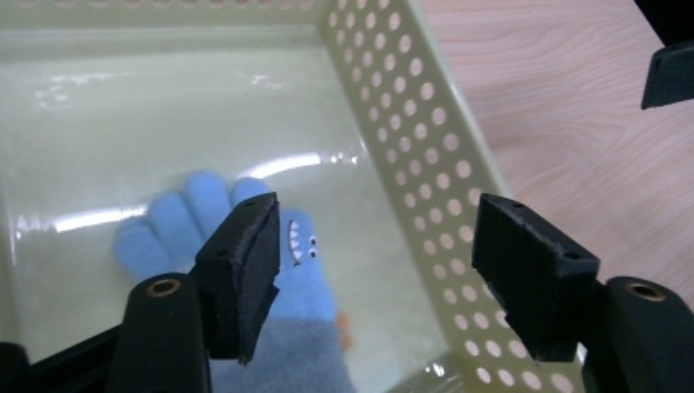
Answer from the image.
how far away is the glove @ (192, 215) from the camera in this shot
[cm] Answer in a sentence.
The camera is 17.4cm from the glove @ (192, 215).
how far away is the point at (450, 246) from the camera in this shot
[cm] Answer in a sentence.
The camera is 19.5cm from the point at (450, 246).
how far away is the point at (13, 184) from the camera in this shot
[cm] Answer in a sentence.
The camera is 16.2cm from the point at (13, 184).
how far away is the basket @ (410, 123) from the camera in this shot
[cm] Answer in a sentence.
The camera is 20.2cm from the basket @ (410, 123).
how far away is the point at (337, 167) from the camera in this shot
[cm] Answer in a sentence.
The camera is 23.0cm from the point at (337, 167).
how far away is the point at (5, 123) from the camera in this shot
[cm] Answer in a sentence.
The camera is 16.9cm from the point at (5, 123).
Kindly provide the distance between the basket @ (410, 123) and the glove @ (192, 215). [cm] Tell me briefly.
Close to 12.6cm.
